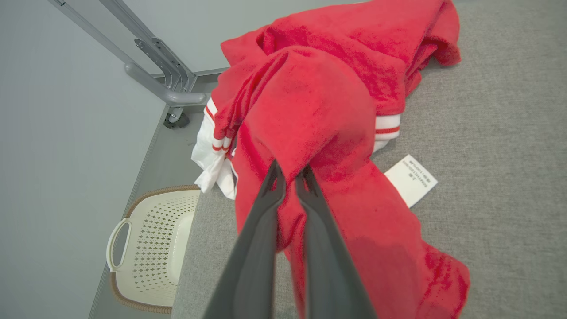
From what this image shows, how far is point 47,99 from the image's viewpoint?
1.436 feet

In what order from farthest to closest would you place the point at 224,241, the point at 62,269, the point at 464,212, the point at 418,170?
the point at 62,269, the point at 224,241, the point at 418,170, the point at 464,212

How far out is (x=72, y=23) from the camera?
47.2 centimetres

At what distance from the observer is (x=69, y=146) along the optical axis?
47.7 centimetres

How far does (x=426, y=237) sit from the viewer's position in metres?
0.140

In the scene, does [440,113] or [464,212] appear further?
[440,113]

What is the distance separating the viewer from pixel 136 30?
606 millimetres

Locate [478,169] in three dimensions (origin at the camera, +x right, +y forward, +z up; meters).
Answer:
(0.136, 0.145, -0.013)

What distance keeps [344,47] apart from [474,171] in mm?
127

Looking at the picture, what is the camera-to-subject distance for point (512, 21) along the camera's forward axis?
193mm

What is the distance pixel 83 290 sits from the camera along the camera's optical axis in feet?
1.650

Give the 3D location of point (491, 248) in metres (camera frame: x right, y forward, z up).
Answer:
(0.128, 0.126, -0.060)

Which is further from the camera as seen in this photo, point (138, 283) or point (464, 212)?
point (138, 283)

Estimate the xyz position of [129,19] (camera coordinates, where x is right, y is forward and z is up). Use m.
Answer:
(-0.429, 0.586, 0.370)

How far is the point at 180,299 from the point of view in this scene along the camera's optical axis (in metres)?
0.196

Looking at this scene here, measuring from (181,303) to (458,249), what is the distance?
0.226 metres

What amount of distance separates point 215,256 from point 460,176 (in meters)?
0.206

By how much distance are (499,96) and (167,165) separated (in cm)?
83.4

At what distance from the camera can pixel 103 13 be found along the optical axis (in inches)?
21.07

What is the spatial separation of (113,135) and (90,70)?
16.7 centimetres

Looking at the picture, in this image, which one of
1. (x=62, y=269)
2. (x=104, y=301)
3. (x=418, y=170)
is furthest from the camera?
(x=104, y=301)

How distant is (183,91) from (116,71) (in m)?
0.218
